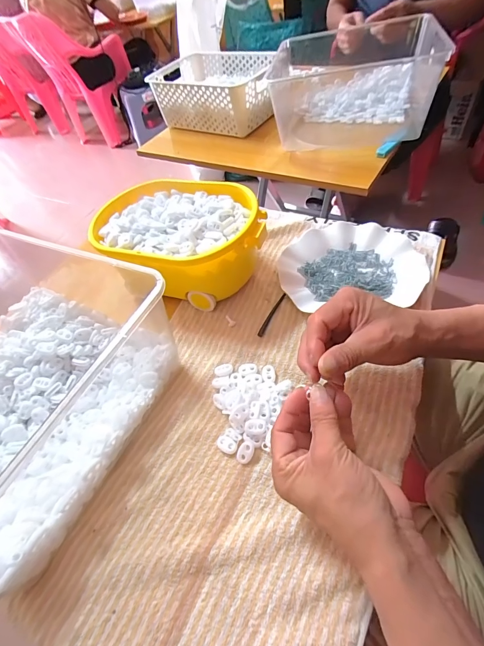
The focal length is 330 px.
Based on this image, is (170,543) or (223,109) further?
(223,109)

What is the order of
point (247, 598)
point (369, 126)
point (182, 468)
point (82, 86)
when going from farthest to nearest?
point (82, 86)
point (369, 126)
point (182, 468)
point (247, 598)

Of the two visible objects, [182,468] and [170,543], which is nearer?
[170,543]

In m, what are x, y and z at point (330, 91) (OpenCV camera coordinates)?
(0.218, -0.566, 0.801)

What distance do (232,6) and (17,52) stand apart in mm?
1590

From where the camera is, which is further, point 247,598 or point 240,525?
point 240,525

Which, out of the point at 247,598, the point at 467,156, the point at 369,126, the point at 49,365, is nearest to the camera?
the point at 247,598

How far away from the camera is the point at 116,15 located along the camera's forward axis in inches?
72.88

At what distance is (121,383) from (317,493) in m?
0.252

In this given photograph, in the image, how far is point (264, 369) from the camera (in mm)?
388

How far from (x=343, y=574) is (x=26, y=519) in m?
0.280

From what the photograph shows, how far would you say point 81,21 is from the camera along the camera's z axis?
1726 millimetres

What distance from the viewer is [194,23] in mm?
1165

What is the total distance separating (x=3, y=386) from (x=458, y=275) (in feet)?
4.042

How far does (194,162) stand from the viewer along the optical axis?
76.1 cm

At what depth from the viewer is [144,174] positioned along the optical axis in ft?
6.827

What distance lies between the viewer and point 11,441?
13.98 inches

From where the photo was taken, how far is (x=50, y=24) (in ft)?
5.417

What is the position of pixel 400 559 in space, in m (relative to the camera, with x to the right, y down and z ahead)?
(0.100, 0.149, 0.206)

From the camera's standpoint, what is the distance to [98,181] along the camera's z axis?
2056mm

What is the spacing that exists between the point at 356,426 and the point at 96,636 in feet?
0.950

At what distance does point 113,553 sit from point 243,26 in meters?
1.745

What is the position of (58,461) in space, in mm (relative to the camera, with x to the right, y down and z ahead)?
(-190, 144, 339)
